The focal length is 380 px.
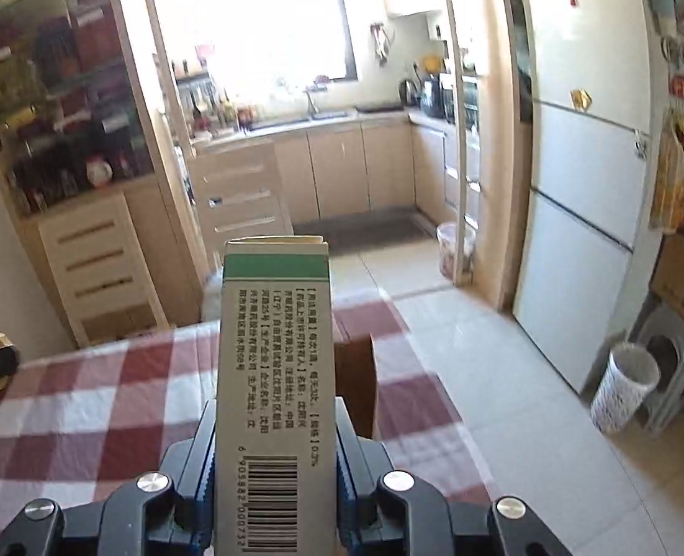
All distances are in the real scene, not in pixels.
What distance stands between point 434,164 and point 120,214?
203.3 cm

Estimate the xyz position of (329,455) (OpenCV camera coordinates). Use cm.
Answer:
(-0.2, 4.1, 8.3)

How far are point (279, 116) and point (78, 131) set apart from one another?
1832 mm

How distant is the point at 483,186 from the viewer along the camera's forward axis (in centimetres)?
180.8

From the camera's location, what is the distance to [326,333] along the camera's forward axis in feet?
0.310

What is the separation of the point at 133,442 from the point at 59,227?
94.8 centimetres

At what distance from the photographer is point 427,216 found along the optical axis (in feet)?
9.074

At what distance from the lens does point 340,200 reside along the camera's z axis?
2.755 metres

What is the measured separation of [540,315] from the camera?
5.177 ft

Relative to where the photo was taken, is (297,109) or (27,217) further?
(297,109)

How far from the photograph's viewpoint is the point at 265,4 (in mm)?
2217

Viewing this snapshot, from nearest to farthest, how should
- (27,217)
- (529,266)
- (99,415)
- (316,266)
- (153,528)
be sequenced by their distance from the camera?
(153,528), (316,266), (99,415), (27,217), (529,266)

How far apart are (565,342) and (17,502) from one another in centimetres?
182.1

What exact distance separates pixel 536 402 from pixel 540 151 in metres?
1.019

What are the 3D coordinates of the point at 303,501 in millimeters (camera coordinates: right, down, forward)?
(-7, 52, 77)

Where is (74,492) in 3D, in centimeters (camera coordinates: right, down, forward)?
(-38.9, 31.9, 39.6)

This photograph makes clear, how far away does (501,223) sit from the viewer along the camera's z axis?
68.16 inches

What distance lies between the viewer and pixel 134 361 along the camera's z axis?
2.115 ft

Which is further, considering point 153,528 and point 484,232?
point 484,232

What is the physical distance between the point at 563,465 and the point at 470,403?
18.57 inches

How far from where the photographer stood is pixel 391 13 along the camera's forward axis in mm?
2397

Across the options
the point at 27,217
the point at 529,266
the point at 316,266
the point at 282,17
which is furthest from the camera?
the point at 282,17

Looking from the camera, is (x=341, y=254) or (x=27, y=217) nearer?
(x=27, y=217)
